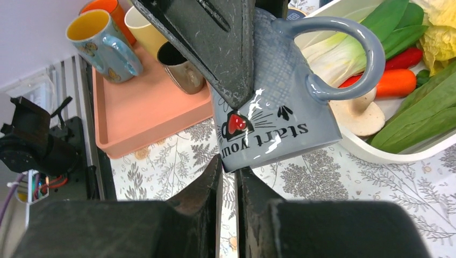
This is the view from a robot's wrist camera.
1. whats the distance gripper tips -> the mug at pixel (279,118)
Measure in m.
That's about 0.053 metres.
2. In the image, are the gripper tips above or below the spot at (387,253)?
In the image, the gripper tips are above the spot at (387,253).
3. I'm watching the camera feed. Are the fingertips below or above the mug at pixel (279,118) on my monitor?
In the photo, the fingertips are below the mug at pixel (279,118).
